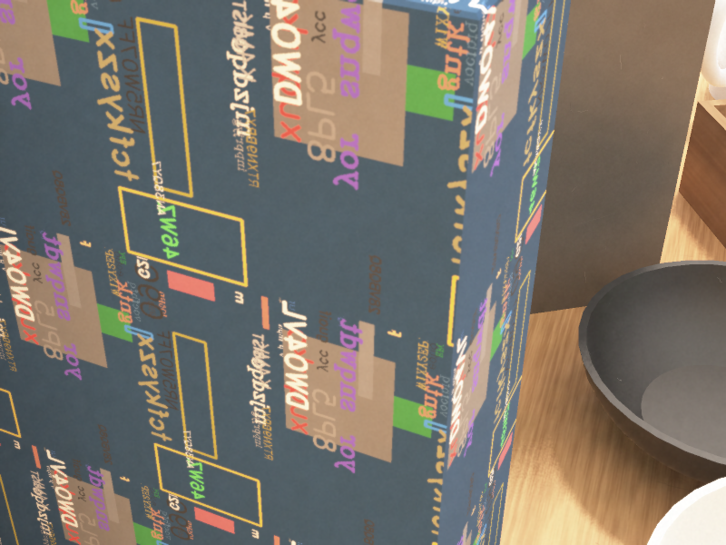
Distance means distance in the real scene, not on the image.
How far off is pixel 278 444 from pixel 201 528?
46 millimetres

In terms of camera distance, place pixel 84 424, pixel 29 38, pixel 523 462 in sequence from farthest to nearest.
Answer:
pixel 523 462
pixel 84 424
pixel 29 38

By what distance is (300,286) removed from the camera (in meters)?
0.211

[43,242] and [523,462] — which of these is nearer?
[43,242]

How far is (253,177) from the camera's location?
20.1cm

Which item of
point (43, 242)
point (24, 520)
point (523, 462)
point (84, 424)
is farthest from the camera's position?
point (523, 462)

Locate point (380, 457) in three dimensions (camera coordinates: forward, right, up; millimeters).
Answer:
(228, 4, -39)

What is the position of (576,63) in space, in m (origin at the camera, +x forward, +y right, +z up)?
(0.396, 0.079, 0.077)

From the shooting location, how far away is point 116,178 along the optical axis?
216mm

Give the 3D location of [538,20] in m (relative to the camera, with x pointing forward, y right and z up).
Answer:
(0.200, 0.033, 0.047)

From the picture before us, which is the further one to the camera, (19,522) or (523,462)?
(523,462)

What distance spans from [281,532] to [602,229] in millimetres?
236

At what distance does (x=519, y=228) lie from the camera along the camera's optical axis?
0.232 m

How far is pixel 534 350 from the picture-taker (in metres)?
0.443

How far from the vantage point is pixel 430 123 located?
0.179 m

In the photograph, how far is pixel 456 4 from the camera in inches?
6.62

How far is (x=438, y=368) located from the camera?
207mm

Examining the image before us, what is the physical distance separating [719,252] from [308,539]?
31.6 centimetres

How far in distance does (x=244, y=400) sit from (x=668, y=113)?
0.821ft

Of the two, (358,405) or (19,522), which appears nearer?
(358,405)

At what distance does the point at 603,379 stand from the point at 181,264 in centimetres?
22.3

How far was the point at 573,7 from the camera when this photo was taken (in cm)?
38.2
